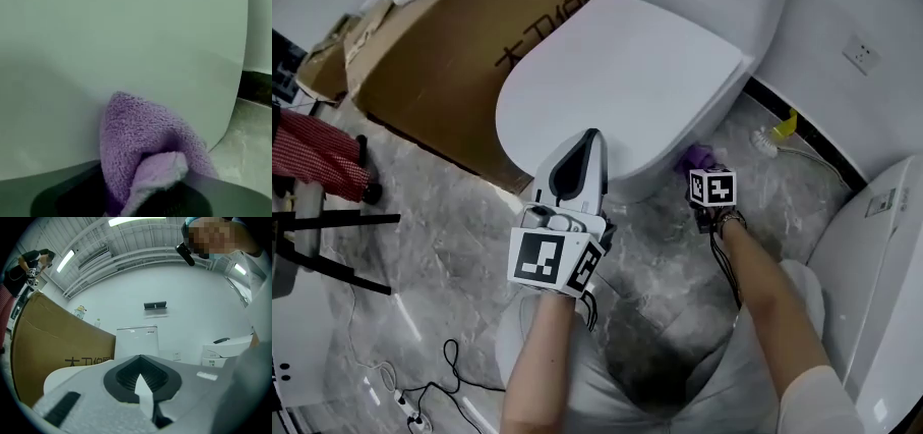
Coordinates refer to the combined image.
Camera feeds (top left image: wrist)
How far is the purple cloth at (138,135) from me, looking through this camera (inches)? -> 3.3 inches or so.
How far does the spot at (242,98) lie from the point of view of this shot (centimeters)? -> Somewhere near 38.5 centimeters.
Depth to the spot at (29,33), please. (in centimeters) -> Roughly 4.7 centimeters.
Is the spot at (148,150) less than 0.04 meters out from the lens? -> no
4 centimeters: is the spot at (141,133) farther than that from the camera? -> yes
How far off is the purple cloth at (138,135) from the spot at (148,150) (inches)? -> 0.4 inches or so.
